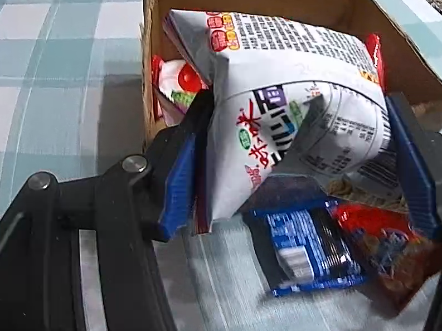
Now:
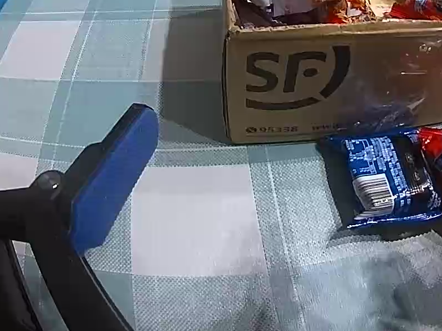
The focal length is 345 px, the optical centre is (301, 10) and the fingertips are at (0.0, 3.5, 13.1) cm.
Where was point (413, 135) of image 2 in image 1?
[332, 208]
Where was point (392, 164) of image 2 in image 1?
[311, 238]
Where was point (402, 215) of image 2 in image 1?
[324, 282]
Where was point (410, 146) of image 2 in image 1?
[328, 220]
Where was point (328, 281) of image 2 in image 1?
out of view
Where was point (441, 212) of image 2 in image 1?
[362, 277]
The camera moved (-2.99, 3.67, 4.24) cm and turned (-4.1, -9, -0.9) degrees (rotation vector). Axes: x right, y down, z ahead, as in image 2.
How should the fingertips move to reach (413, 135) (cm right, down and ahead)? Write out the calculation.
Match in image 1: (332, 208)
Lens distortion: too large to triangulate
Depth ≈ 29.8 cm
Right of the camera ≈ 10.6 cm
Down from the camera ≈ 11.8 cm
From the fingertips = (right, down, depth) − fingertips = (10.6, 11.8, 29.8) − (0.0, 3.5, 13.1) = (10.6, 8.3, 16.7) cm
Would closing now pinch that exact spot? no
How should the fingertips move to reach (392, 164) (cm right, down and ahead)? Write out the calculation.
Match in image 1: (311, 238)
Lens distortion: too large to triangulate
Depth ≈ 27.2 cm
Right of the camera ≈ 7.9 cm
Down from the camera ≈ 13.5 cm
From the fingertips = (right, down, depth) − fingertips = (7.9, 13.5, 27.2) − (0.0, 3.5, 13.1) = (7.9, 10.0, 14.1) cm
Would closing now pinch that exact spot? no
